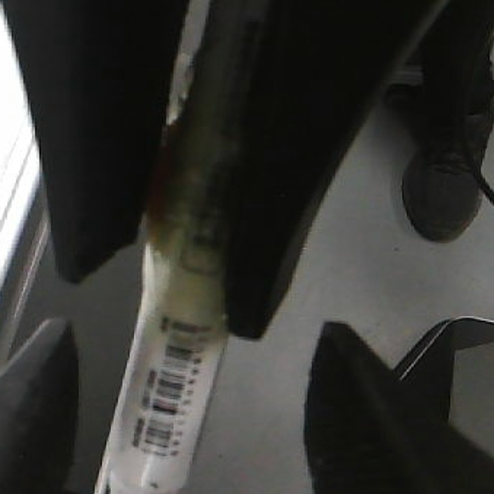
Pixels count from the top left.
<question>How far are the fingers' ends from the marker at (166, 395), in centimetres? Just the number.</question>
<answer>1.1</answer>
